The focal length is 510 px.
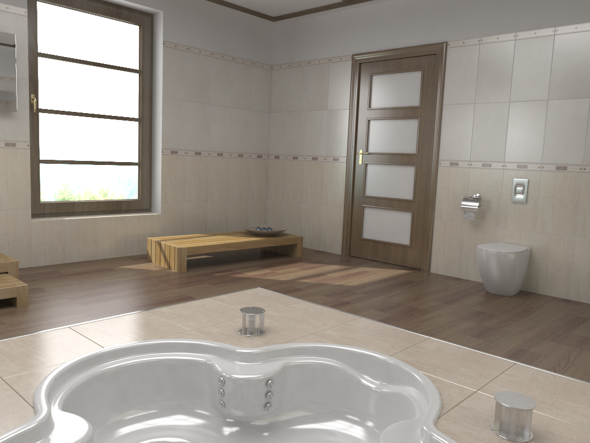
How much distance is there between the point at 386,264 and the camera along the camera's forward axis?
5.19 metres

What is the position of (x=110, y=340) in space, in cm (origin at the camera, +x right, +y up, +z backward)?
(-100, -64, -277)

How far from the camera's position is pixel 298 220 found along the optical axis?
19.8 ft

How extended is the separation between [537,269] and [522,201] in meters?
0.57

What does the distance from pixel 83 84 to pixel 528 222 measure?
163 inches

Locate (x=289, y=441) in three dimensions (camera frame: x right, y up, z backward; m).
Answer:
(-0.03, -1.10, -2.57)

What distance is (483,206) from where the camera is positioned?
177 inches

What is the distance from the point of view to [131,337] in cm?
283

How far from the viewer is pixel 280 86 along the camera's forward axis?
6099 mm

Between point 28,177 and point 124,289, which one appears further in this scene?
point 28,177

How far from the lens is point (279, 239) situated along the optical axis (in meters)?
5.15

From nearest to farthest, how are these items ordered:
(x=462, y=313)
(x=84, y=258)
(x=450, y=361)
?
(x=450, y=361) < (x=462, y=313) < (x=84, y=258)

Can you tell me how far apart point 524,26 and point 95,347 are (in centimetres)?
398

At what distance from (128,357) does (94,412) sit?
0.30 metres

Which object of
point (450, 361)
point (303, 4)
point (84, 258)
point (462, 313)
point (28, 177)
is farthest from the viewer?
point (303, 4)

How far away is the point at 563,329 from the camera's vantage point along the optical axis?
130 inches

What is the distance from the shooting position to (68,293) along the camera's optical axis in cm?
364

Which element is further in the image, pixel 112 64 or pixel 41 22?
pixel 112 64

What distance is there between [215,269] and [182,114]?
1.77 meters

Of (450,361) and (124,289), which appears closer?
(450,361)

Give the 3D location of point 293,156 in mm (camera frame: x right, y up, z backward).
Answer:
(-17, 770, -6017)

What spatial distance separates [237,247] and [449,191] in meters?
2.03

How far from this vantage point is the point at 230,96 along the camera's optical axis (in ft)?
18.9
